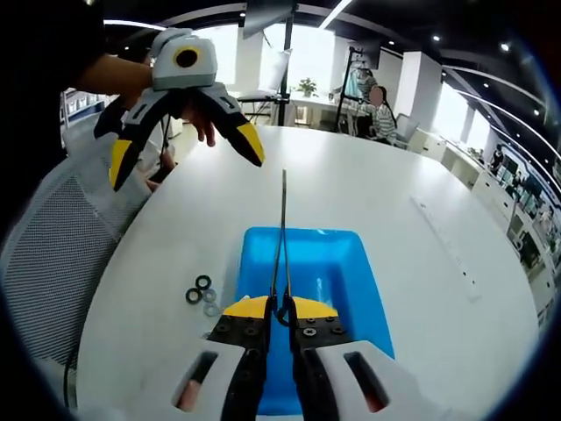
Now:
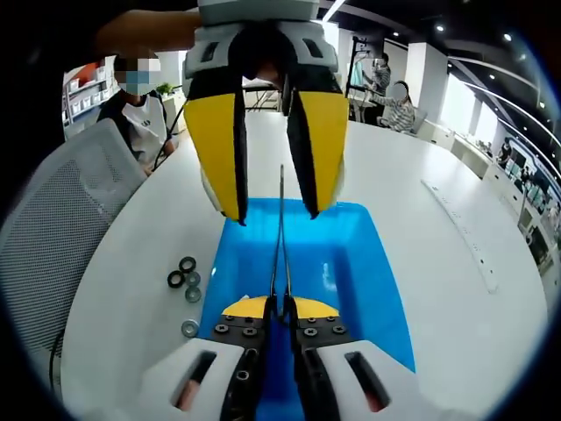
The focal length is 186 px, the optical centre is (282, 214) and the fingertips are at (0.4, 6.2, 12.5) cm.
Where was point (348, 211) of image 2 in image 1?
[341, 237]
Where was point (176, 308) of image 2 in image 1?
[194, 322]
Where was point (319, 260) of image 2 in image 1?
[316, 275]
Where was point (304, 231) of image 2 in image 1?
[303, 252]
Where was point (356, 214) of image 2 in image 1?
[347, 239]
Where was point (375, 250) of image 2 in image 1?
[364, 271]
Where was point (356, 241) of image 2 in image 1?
[348, 261]
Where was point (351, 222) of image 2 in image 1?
[343, 245]
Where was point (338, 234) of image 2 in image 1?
[333, 255]
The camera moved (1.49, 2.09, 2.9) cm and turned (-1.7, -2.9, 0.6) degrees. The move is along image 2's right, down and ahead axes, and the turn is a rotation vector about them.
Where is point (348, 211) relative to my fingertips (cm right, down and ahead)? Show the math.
Same point in image 1: (341, 237)
Lens distortion: small
Without the rotation = (341, 237) rotated by (1.7, 2.9, -0.6) degrees = (352, 231)
Shift in y = 231 - 211 = 20 px
Pixels from centre = 231 - 214 = 17 px
Depth = (focal length × move down - pixels from centre × move ahead) / shift = (186 × 2.09 - 17 × 2.9) / 20 = (388.74 - 49.3) / 20 = 339.44 / 20 = 17.0 cm
Right of the camera ≈ 6.3 cm
Down from the camera ≈ -0.2 cm
From the fingertips = (right, down, depth) - fingertips = (6.3, -0.2, 17.0) - (0.4, 6.2, 12.5) = (5.9, -6.4, 4.5) cm
Between the fingers? no
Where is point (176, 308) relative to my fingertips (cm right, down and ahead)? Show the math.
Same point in image 1: (194, 322)
Lens distortion: too large to triangulate
Estimated depth ≈ 12.8 cm
Right of the camera ≈ -9.3 cm
Down from the camera ≈ 8.2 cm
From the fingertips = (right, down, depth) - fingertips = (-9.3, 8.2, 12.8) - (0.4, 6.2, 12.5) = (-9.7, 2.0, 0.3) cm
Between the fingers? no
